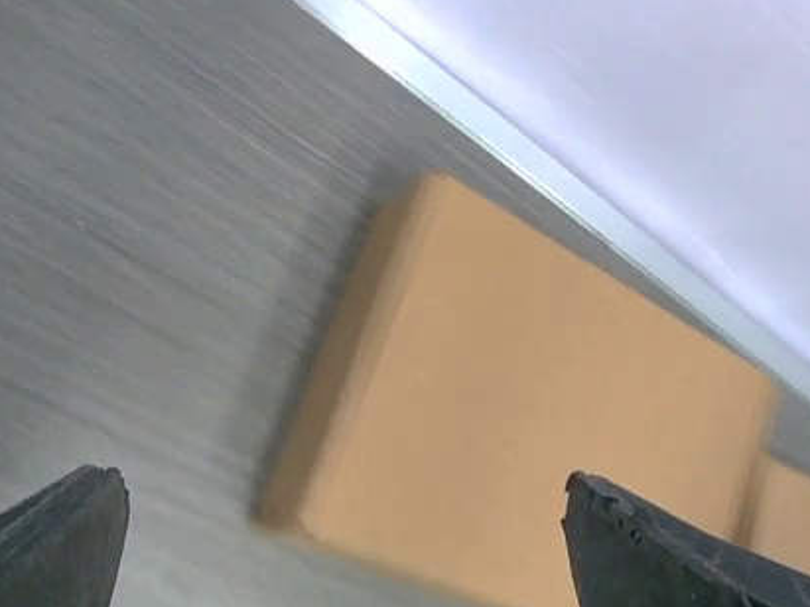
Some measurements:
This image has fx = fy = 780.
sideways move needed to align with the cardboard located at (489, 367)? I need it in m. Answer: Right by 0.068 m
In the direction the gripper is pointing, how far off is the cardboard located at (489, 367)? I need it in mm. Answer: 173 mm
